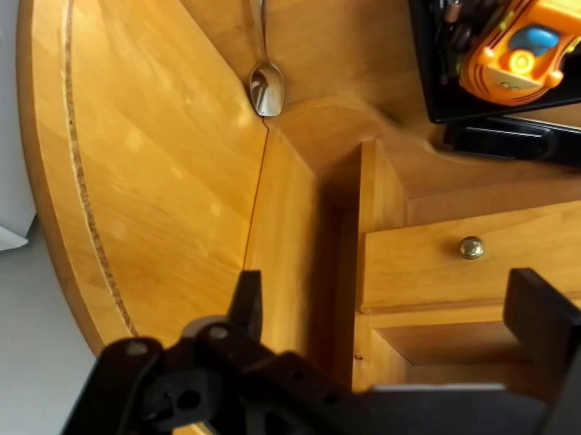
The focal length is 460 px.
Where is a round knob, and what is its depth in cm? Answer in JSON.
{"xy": [471, 244], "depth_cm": 38.3}
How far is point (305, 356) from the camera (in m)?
0.502
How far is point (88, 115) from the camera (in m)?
0.332
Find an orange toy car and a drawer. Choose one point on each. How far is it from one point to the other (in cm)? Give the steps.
Orange toy car: pixel (510, 72), depth ≈ 36.9 cm
Drawer: pixel (554, 240), depth ≈ 36.8 cm
Gap across the image ≈ 14.0 cm
Depth gap = 36.9 − 36.8 = 0.1 cm
Straight-line distance = √(gap across the image² + depth gap²) = √(14.0² + 0.1²) = 14.0 cm
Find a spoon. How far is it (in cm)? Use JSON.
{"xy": [266, 81], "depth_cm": 49.0}
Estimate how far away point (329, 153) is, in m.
0.569
